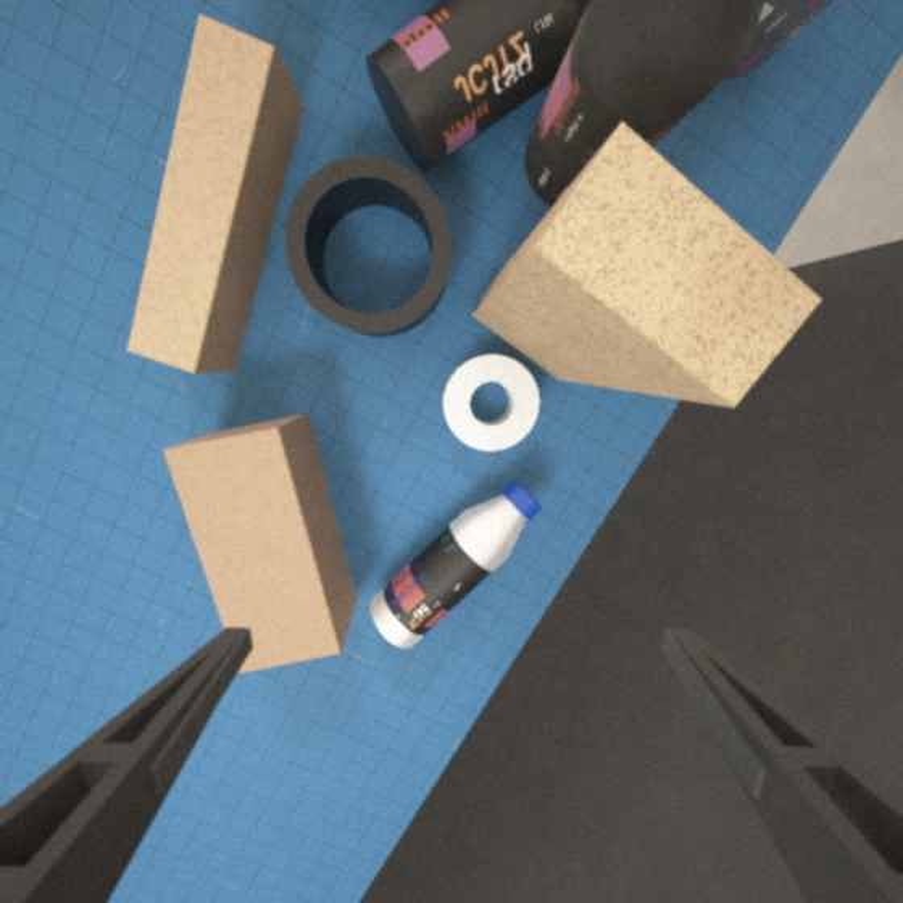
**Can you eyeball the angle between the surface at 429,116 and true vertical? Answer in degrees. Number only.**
52

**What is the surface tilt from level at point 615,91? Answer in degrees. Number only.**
90

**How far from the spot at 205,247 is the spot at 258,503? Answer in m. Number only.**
0.150

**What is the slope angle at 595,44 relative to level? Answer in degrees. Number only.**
89

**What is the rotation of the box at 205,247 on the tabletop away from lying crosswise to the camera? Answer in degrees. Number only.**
70

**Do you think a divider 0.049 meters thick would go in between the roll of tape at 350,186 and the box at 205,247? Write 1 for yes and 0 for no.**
0

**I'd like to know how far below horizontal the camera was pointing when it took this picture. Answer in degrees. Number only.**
78

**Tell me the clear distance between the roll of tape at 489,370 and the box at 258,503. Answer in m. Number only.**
0.099

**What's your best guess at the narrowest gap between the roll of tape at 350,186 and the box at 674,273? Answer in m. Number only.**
0.025

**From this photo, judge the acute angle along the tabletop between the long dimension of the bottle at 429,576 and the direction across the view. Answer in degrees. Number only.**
45

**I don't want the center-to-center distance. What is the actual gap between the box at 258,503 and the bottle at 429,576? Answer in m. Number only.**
0.015

